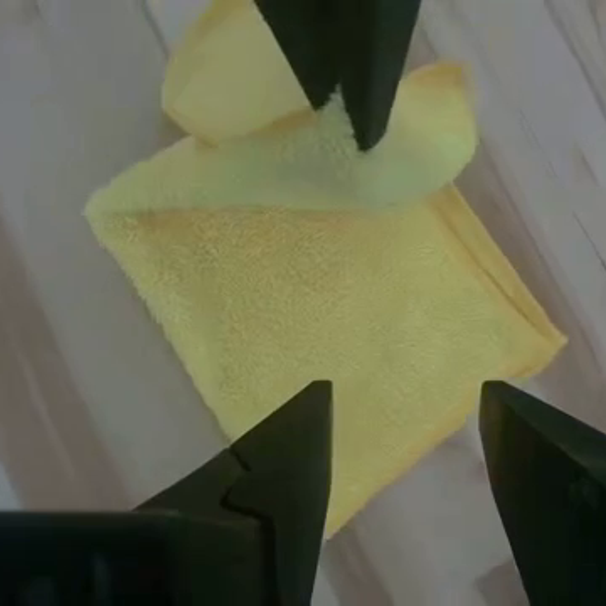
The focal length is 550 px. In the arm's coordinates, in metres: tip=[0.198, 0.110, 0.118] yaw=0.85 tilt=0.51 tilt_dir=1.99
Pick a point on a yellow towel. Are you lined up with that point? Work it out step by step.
Yellow towel: pixel (303, 249)
Spot straight below the gripper: (310, 380)
Error right in the picture ≈ -0.003 m
Error up in the picture ≈ 0.058 m
Picture right, in the arm's axes = (cos(yaw), sin(yaw)) = (cos(0.85), sin(0.85)) = (0.660, 0.751)
Picture up, in the arm's axes = (-sin(yaw), cos(yaw)) = (-0.751, 0.660)
Move = error right × picture right + error up × picture up = -0.003 × (0.660, 0.751) + 0.058 × (-0.751, 0.660) = (-0.046, 0.036) m
New position = tip + move = (0.198, 0.110) + (-0.046, 0.036) = (0.152, 0.146) m
Length of the move = √((-0.046)² + 0.036²) = 0.058 m
Lined up (within 0.02 m)? 0.058 ≥ 0.02, so no
